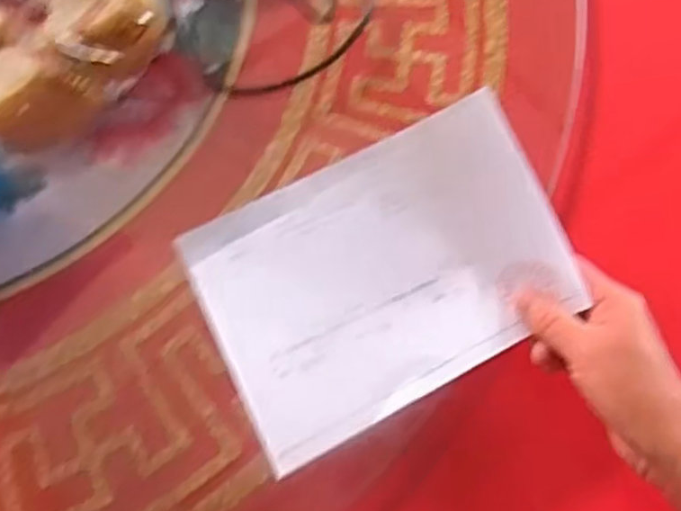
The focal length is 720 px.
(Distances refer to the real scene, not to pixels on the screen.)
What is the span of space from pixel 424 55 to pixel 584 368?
283 millimetres

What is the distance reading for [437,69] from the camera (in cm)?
54.6

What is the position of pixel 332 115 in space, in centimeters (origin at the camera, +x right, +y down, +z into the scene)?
(-0.5, -10.7, 54.5)

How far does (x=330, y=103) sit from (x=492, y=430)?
266 millimetres

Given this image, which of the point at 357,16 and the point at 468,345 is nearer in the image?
the point at 468,345

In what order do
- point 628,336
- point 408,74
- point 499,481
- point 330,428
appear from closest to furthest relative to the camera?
point 628,336
point 330,428
point 499,481
point 408,74

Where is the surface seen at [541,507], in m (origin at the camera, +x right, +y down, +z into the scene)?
(0.135, 0.165, 0.483)

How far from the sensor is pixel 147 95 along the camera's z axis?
1.868 ft

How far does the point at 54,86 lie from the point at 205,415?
0.24 m

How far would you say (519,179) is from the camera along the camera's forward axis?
0.42 meters

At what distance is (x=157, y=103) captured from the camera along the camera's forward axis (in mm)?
572

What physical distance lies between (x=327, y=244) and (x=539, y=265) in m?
0.13

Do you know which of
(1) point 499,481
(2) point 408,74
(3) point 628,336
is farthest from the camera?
(2) point 408,74

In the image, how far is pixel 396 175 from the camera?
43.9cm

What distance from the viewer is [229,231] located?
44.2cm

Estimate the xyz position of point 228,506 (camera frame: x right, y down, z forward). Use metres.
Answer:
(-0.066, 0.155, 0.493)

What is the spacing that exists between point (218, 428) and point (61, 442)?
99 mm

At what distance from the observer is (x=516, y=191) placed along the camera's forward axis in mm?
423

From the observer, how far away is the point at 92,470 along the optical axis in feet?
1.67

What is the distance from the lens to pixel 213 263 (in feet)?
1.43

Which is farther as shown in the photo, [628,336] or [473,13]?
[473,13]

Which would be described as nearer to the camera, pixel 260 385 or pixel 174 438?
pixel 260 385

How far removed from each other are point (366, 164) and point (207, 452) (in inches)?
8.44
